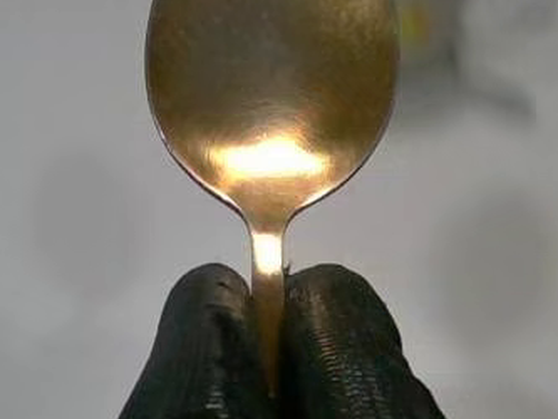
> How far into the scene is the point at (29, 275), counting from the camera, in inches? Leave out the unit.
8.3
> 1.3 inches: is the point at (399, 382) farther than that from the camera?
yes
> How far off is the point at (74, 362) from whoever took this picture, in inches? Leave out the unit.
7.4
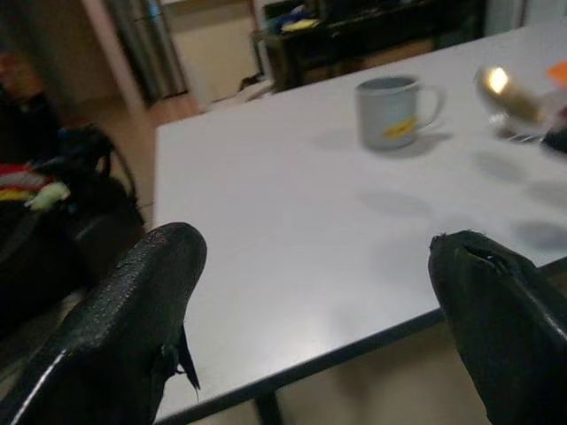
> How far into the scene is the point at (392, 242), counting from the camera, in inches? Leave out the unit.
12.6
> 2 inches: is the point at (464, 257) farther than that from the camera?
yes
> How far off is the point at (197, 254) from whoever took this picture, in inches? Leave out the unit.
3.8
